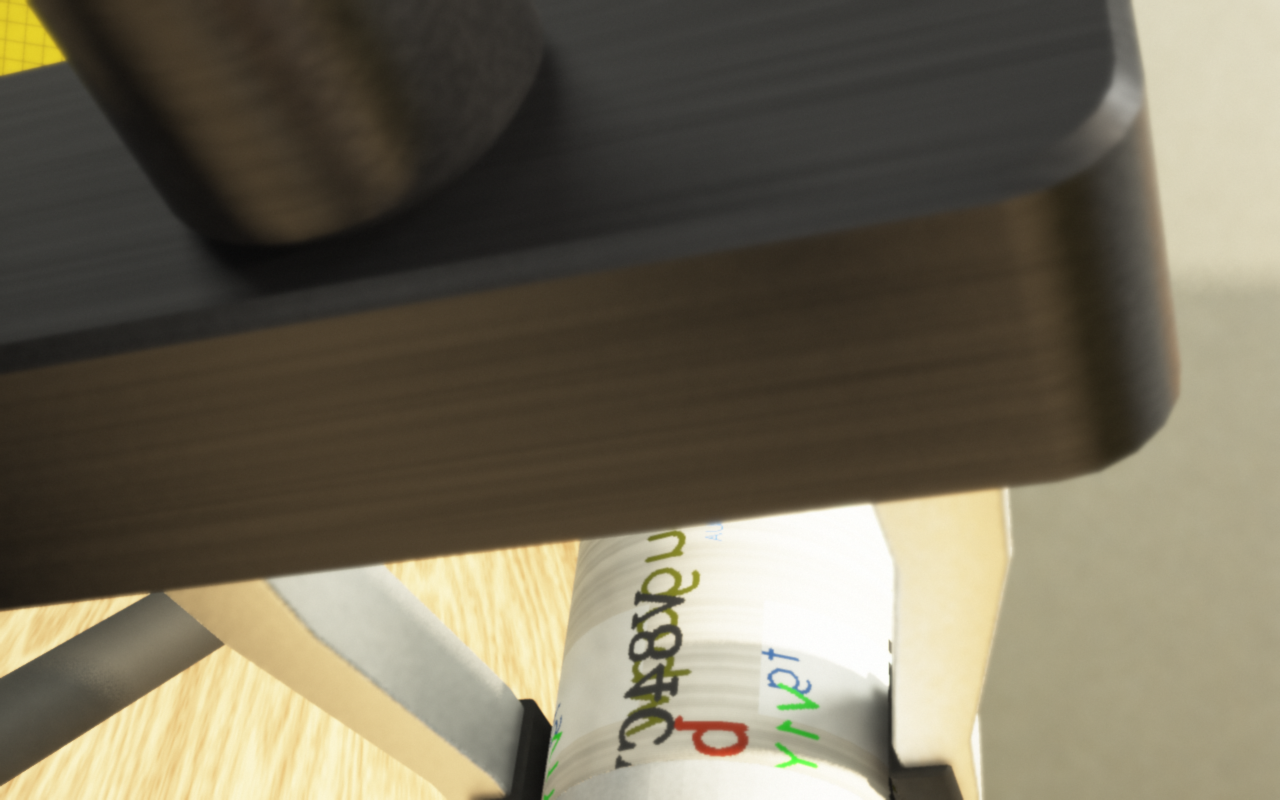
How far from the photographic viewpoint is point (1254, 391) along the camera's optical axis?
219.7cm

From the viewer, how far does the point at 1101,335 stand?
0.502ft

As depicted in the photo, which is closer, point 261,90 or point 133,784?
point 261,90

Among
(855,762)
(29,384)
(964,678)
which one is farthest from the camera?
(855,762)

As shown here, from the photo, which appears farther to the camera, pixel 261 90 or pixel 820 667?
pixel 820 667

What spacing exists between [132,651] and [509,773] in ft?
0.593

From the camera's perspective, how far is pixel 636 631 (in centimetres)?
26.3

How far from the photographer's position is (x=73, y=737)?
0.401 metres

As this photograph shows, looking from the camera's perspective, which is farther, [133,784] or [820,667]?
[133,784]

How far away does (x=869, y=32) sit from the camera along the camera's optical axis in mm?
158

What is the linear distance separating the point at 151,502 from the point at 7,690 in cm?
23.3

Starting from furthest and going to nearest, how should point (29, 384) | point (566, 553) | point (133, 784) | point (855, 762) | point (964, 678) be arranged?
point (566, 553) > point (133, 784) > point (855, 762) > point (964, 678) > point (29, 384)

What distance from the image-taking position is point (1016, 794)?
96.47 inches

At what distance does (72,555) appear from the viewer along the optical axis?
19.2 centimetres

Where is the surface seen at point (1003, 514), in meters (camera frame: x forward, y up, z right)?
(0.198, -0.014, 0.043)

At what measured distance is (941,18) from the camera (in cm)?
15.5

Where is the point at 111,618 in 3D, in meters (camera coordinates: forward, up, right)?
(0.423, -0.055, -0.134)

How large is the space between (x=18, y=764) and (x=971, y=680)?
0.819 ft

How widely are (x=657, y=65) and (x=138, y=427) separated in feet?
0.214

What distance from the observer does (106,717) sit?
411mm

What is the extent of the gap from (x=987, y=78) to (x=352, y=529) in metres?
0.084

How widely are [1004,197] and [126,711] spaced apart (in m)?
0.537

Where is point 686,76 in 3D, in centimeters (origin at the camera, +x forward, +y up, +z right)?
(16.2, 3.1, 0.5)
